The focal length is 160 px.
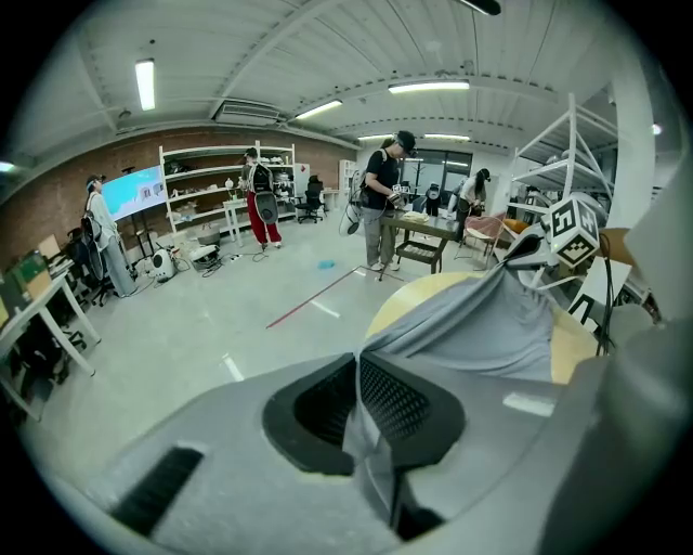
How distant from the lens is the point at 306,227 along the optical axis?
353.7 centimetres

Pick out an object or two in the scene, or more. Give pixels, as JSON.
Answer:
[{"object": "pants", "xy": [475, 320]}]

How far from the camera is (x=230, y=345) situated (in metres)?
0.91

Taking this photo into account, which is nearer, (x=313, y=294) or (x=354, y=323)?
(x=354, y=323)

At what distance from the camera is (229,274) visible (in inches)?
66.22

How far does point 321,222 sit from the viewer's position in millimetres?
3909

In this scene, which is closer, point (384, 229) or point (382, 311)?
point (382, 311)

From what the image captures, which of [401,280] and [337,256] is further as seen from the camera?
[337,256]

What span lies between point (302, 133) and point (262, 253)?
13.037 ft

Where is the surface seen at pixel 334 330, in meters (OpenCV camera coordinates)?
(-0.128, 0.403, 1.117)

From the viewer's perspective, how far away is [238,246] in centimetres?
245.0

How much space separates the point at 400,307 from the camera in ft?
0.88

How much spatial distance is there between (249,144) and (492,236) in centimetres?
546.4

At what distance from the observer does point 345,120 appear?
3.62 metres

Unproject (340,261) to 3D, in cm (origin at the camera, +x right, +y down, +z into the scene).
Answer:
(-14.6, -14.4, 204.3)

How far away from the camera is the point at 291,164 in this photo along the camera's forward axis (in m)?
3.67

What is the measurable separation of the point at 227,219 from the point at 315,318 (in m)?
2.74

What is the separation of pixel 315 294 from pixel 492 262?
9.325 feet
